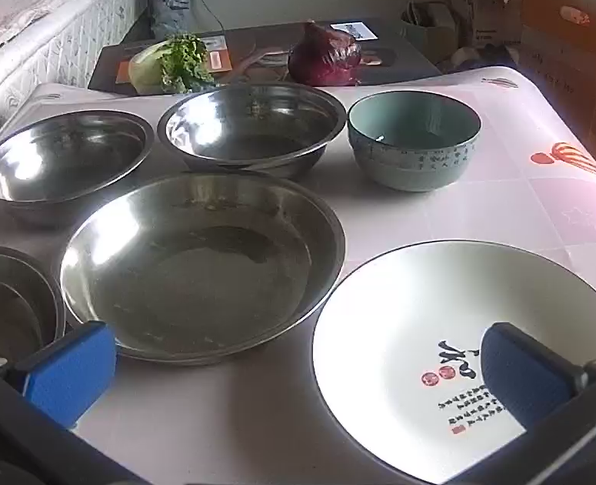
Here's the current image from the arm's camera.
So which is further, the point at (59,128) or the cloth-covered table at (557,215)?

the point at (59,128)

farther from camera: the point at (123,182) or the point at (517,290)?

the point at (123,182)

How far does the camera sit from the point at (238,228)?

445 millimetres

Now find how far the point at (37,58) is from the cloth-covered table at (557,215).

894 millimetres

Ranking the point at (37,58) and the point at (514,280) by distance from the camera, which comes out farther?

the point at (37,58)

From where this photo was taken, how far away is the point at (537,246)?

425 millimetres

